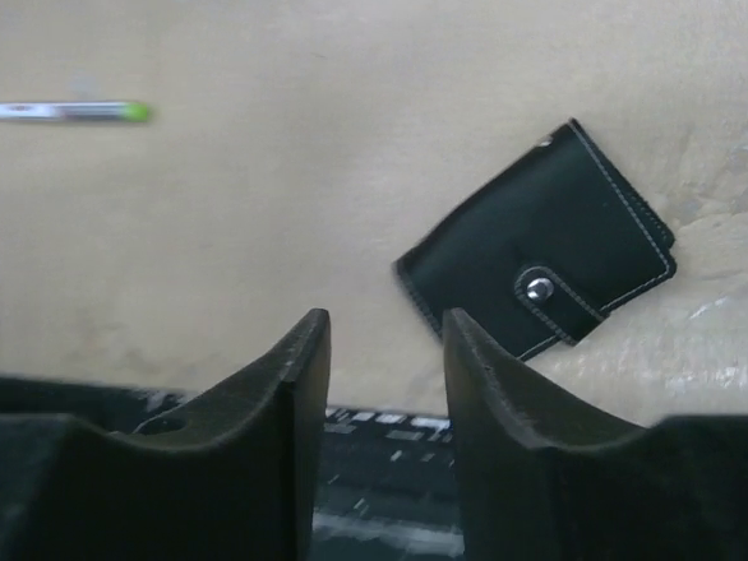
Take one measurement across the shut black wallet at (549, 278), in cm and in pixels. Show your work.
True size ≈ 7.9 cm
Opposite edges: (480, 189), (590, 331)
Apparent size = √((590 − 480)² + (331 − 189)²) = 180 px
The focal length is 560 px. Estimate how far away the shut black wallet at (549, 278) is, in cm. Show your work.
Distance = focal length × true size / apparent size = 560 × 7.9 / 180 = 24.6 cm
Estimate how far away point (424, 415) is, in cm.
28.8
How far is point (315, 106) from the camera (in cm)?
28.4
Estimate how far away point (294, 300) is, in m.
0.301
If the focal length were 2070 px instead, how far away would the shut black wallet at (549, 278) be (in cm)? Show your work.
Distance = focal length × true size / apparent size = 2070 × 7.9 / 180 = 90.8 cm
